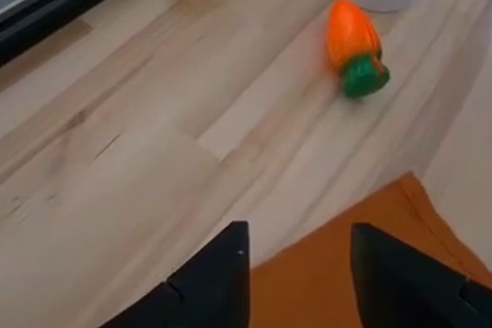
What is the position of the carrot expressed in the camera frame? Axes: x right, y down, z forward. Answer in inches.
=> (2.8, -3.7, 13.8)
